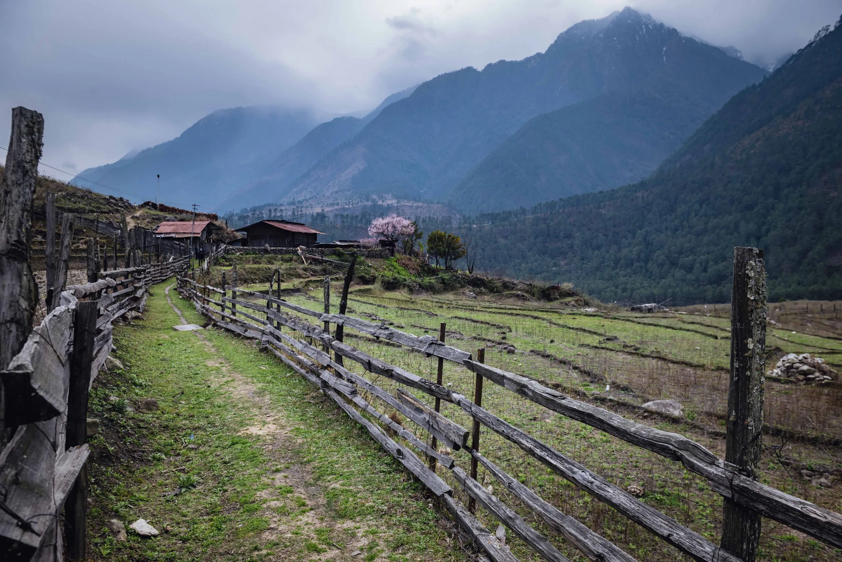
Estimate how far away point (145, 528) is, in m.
3.924
